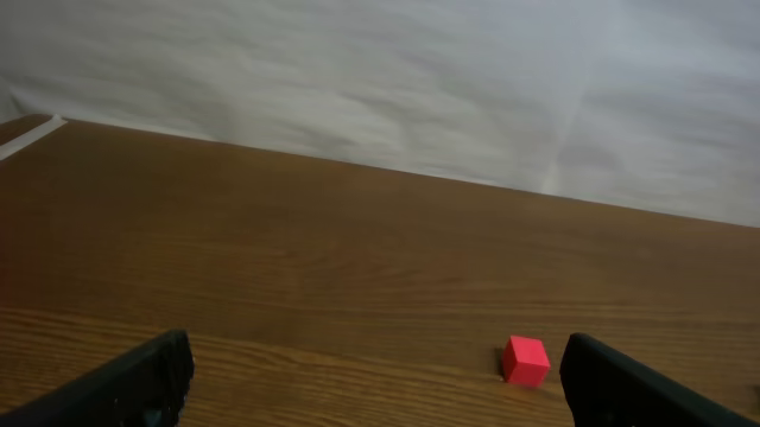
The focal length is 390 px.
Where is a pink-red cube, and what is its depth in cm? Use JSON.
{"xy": [526, 358], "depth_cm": 29.6}
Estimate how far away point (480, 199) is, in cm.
59.4
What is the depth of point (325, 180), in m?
0.577
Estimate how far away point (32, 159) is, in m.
0.507
